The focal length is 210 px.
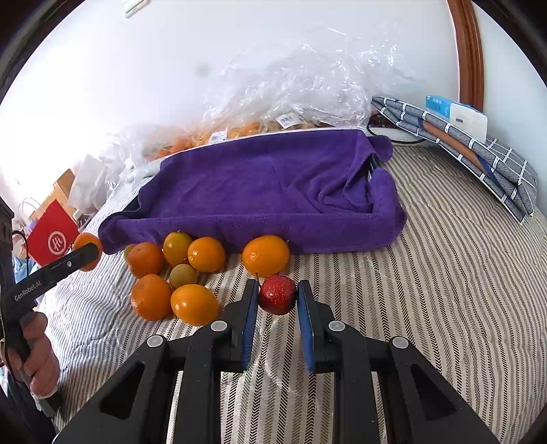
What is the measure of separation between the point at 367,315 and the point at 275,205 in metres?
0.142

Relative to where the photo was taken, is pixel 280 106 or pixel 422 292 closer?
pixel 422 292

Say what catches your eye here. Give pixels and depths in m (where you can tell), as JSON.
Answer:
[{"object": "folded grey checked cloth", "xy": [479, 150]}, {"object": "towel", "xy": [260, 191], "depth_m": 0.248}, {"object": "small red fruit", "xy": [277, 294], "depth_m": 0.106}, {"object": "red paper bag", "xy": [51, 232]}]

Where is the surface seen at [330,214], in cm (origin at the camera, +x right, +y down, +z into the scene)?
(3.8, -1.3, 14.7)

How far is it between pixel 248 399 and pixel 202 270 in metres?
0.109

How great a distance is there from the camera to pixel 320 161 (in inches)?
10.37

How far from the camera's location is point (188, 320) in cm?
13.0

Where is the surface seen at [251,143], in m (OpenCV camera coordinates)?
(-0.042, -0.146, 0.322)

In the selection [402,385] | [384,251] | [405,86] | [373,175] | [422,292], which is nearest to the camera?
[402,385]

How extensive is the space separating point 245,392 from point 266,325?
0.160ft

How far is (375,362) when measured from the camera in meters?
0.060

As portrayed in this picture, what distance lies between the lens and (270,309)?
0.351 ft

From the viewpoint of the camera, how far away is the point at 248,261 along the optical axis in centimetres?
15.2

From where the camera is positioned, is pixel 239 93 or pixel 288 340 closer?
pixel 288 340

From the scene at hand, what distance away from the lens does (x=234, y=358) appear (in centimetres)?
6.3

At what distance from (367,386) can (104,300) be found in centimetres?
26.7

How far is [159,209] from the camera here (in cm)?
27.6

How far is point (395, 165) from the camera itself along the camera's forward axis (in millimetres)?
250
